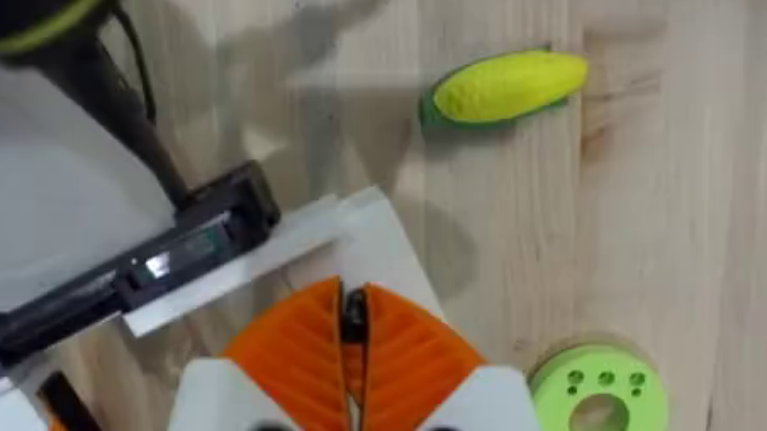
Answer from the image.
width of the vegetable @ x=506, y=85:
37 mm.
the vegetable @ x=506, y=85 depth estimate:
335 mm.
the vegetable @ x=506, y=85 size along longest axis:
91 mm.
